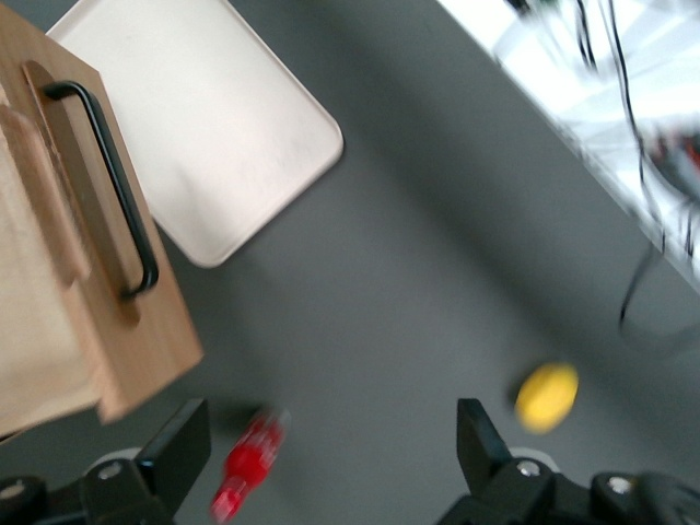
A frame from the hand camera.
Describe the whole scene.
A grey surface holds a pale rounded-corner tray and a wooden box-like object with a black handle on the left, with a red bottle-shaped item and a yellow rounded object nearer the bottom. Black gripper parts reach in from the lower edge. Dark cables run over a bright white area at the upper right.
Need the closer of the white tray located at x=219, y=131 and the red bottle located at x=246, y=465 to the camera.
the red bottle
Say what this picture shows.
A robot gripper's view of a grey surface with a white tray, a wooden object with a black handle, a red bottle-shaped item and a yellow rounded object.
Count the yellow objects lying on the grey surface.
There is one yellow object on the grey surface.
I need to know: is the surface at x=655, y=209 nearer the camera than the surface at x=132, y=295 is? True or false?
false
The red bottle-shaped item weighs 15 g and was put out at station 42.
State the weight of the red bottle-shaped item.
The red bottle-shaped item weighs 15 g.
